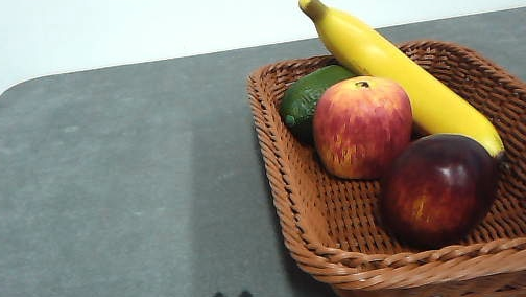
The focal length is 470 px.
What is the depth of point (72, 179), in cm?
43.0
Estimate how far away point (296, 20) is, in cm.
69.8
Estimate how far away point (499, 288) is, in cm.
23.8
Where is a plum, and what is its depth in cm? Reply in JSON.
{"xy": [439, 189], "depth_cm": 25.3}
